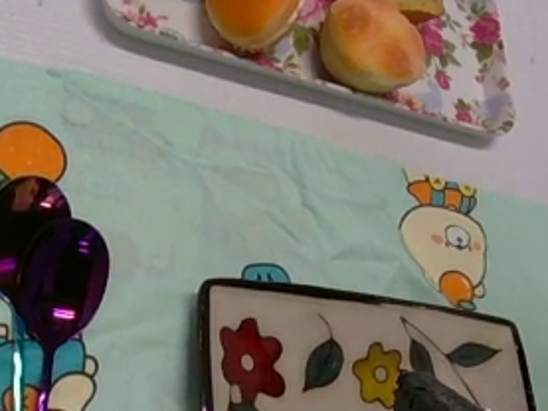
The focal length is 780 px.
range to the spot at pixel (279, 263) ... 16.2 inches.
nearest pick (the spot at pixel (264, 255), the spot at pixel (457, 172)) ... The spot at pixel (264, 255).
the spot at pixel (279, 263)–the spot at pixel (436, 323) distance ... 3.8 inches.
